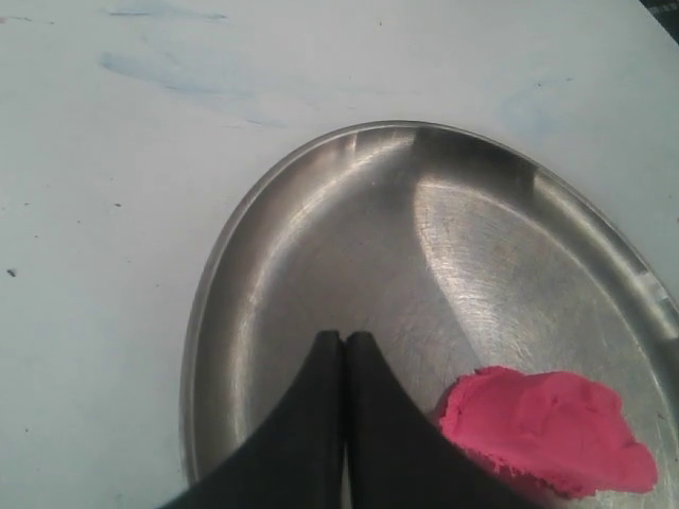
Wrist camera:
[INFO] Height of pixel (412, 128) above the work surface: 0.8 in
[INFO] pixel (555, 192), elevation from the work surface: 0.7 in
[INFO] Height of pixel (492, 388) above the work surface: 0.6 in
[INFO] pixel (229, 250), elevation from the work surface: 0.7 in
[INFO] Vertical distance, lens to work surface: 6.8 in
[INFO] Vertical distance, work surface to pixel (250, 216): 0.7 in
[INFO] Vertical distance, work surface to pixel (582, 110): 0.0 in
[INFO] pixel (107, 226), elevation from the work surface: 0.0 in
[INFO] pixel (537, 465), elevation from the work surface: 1.0 in
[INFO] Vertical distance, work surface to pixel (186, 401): 0.6 in
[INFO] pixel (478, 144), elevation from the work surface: 0.7 in
